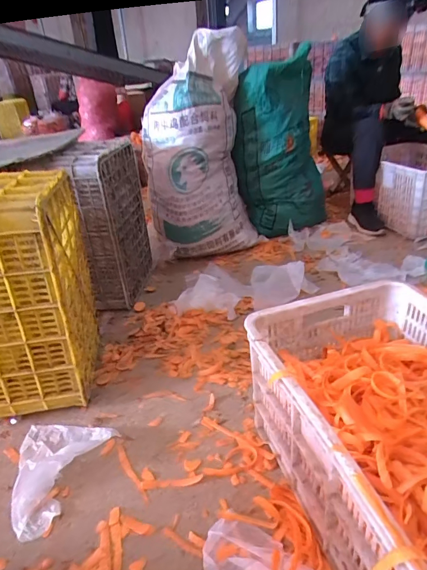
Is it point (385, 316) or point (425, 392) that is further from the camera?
point (385, 316)

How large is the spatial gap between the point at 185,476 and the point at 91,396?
34.3 cm

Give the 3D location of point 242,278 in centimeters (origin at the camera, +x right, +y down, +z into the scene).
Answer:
(11.1, -2.4, 143.9)

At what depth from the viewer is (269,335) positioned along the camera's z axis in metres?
0.762

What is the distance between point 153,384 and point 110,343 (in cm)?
25.0

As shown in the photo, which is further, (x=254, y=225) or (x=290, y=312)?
(x=254, y=225)

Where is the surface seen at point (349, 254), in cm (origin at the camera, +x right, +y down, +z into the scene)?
(53.4, -12.1, 150.1)

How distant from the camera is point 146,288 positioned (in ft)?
4.557

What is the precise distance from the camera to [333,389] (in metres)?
0.624

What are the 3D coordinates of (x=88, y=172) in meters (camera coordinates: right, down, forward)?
(-0.345, -0.311, 1.053)

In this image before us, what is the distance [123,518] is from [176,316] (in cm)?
59.5

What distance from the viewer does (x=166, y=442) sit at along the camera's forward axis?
818mm

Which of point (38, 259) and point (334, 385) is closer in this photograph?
point (334, 385)

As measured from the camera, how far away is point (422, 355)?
0.720m

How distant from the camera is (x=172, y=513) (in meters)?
0.692

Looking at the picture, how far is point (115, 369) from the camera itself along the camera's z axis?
103.4cm

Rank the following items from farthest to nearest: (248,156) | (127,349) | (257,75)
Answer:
(248,156)
(257,75)
(127,349)

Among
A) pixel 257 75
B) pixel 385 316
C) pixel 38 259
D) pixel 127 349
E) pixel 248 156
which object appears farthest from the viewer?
pixel 248 156

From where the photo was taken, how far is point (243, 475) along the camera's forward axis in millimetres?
741

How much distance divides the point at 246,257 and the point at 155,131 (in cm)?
59.2

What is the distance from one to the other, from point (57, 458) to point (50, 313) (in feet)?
0.928

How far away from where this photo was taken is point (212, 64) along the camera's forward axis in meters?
1.330

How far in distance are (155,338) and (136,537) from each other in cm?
53.6
